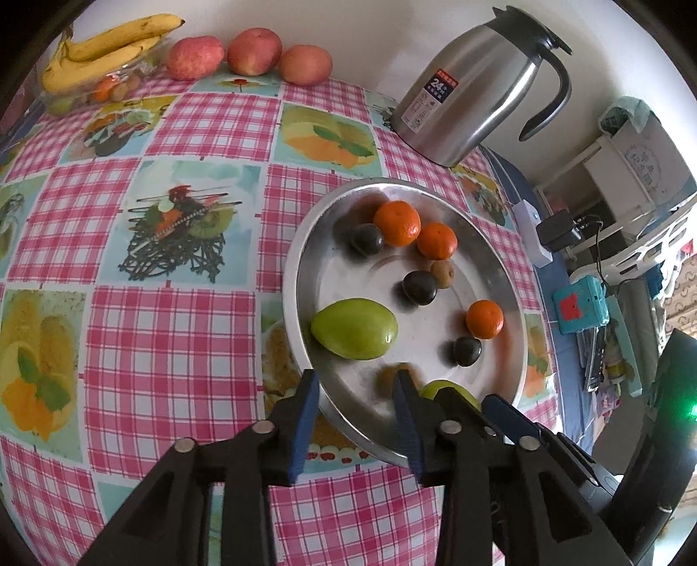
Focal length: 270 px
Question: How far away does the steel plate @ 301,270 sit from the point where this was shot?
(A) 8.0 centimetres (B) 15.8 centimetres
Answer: B

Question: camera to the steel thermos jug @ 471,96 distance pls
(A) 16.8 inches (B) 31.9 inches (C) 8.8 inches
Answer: C

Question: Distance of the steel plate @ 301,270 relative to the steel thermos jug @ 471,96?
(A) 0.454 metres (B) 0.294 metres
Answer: B

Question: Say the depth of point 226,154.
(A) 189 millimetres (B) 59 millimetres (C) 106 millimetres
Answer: A

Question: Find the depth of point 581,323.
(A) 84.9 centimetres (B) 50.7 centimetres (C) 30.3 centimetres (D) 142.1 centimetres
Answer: C

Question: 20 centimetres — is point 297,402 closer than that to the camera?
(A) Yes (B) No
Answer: A

